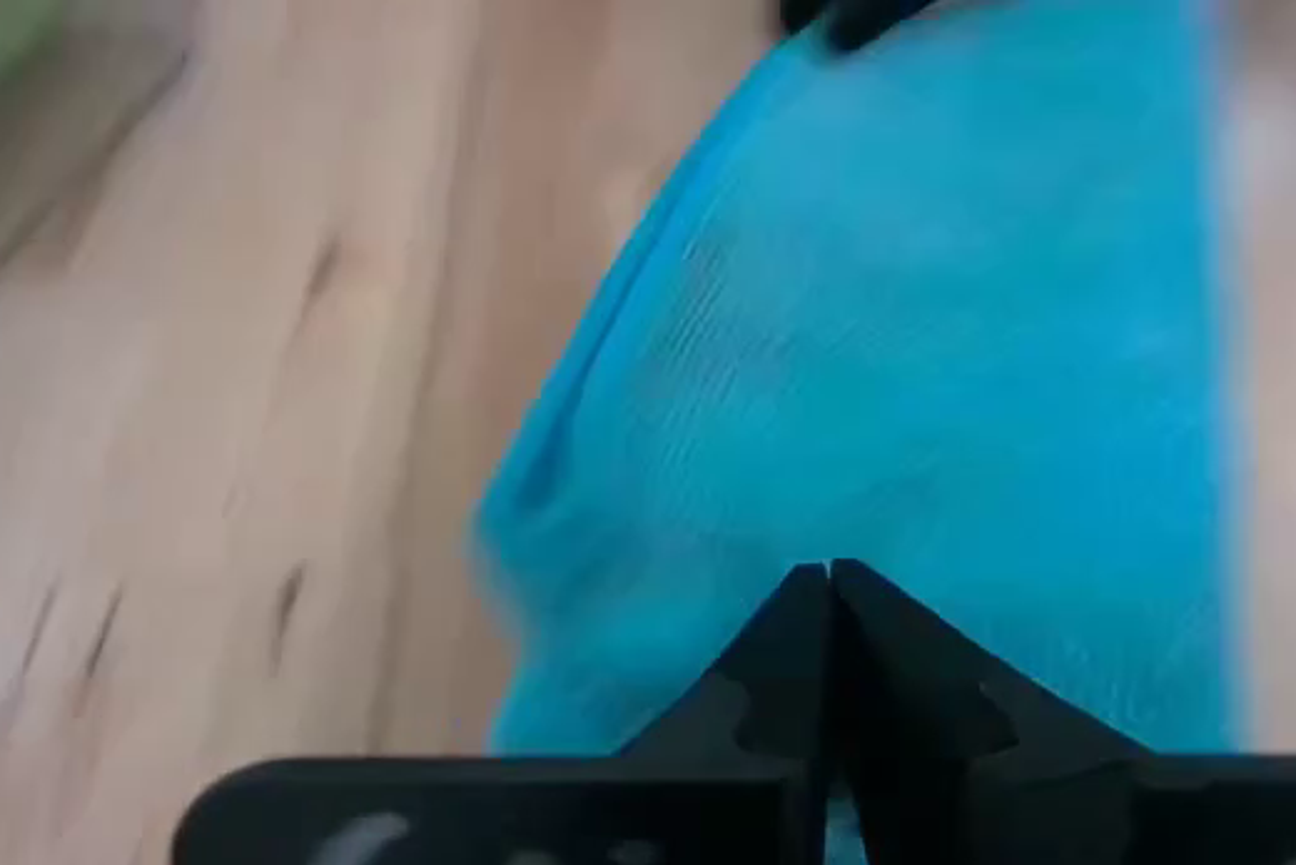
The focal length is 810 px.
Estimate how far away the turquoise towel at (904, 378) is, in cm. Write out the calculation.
True size ≈ 13.0 cm
Endpoints: (546, 385), (1219, 373)
Size in pixels = sqrt((1219 - 546)^2 + (385 - 373)^2) = 673 px
Depth = focal length * true size / size in pixels = 810 * 13.0 / 673 = 15.6 cm
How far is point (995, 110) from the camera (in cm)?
19.3
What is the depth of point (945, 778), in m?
0.060
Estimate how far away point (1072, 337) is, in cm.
16.0
